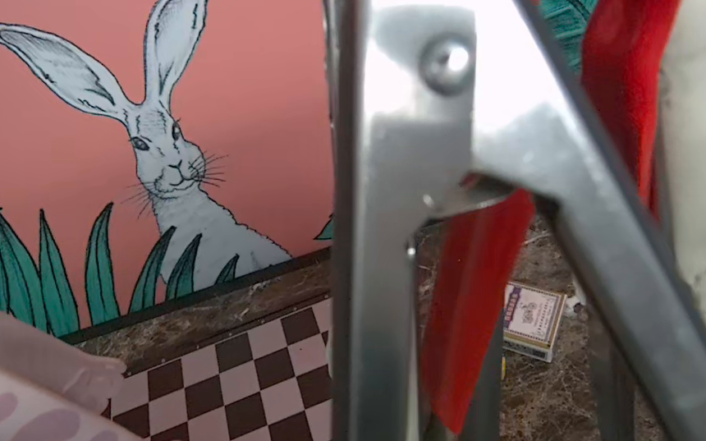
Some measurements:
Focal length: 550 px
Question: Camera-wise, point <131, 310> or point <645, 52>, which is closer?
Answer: point <645, 52>

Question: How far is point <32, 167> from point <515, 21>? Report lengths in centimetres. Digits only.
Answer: 54.3

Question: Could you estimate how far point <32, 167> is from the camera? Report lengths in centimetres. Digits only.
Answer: 50.6

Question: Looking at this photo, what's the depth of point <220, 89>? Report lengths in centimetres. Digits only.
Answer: 51.5

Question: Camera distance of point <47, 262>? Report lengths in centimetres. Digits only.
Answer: 56.4

